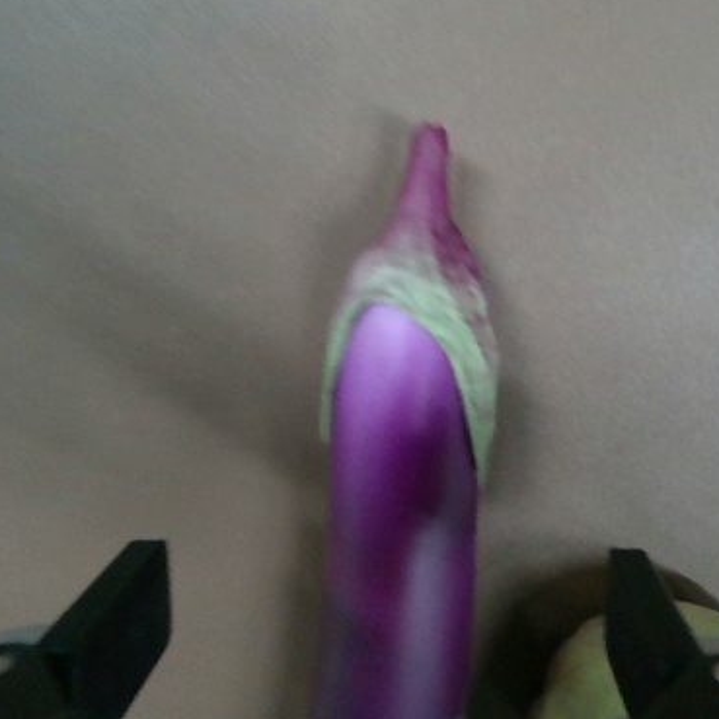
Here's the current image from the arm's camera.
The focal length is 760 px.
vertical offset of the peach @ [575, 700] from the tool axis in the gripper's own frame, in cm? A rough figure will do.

3 down

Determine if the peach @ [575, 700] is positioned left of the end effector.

no

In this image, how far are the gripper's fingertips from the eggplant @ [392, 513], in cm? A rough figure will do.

2

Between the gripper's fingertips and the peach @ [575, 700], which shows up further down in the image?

the peach @ [575, 700]

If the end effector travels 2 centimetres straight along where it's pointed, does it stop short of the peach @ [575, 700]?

no

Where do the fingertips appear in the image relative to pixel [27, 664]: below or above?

above

